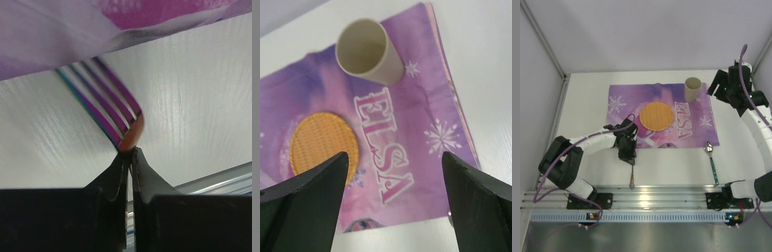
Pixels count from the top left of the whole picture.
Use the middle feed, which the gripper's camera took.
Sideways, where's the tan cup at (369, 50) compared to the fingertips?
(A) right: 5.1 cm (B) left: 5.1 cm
(B) left: 5.1 cm
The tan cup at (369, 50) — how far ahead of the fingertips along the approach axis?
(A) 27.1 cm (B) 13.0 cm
(A) 27.1 cm
